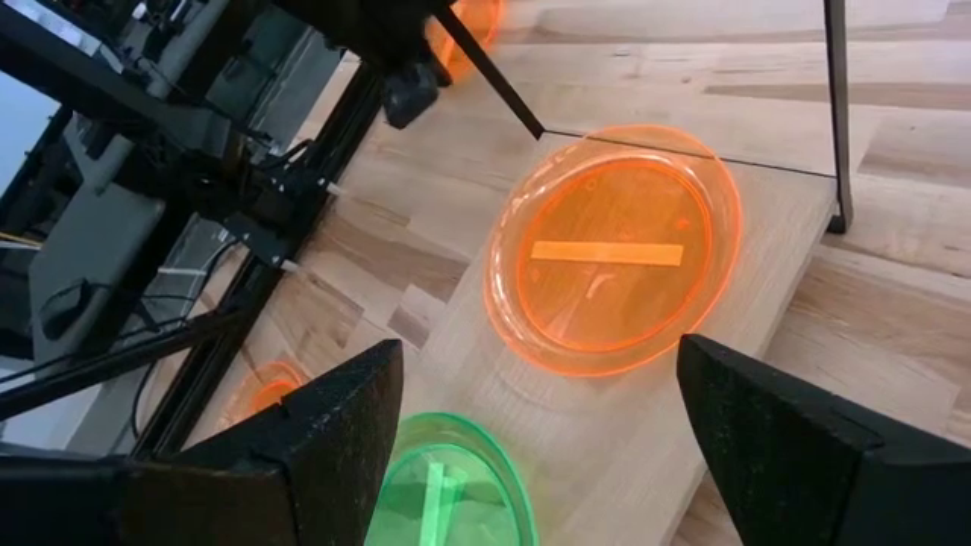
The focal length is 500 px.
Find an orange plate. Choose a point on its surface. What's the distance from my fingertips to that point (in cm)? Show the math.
Where the fingertips would meet: at (544, 359), depth: about 10.9 cm
Orange plate: at (618, 232), depth: about 29.5 cm
Ahead = object depth - fingertip depth = 29.5 - 10.9 = 18.6 cm
Right of the fingertips: about 6.2 cm
Down from the fingertips: about -4.4 cm
Distance = sqrt(ahead^2 + right^2 + down^2) = sqrt(18.6^2 + 6.2^2 + (-4.4)^2) = 20.1 cm
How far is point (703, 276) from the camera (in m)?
0.253
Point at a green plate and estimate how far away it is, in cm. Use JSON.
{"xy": [452, 501], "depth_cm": 28.9}
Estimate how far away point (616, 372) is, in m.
0.262
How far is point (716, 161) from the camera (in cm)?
27.5
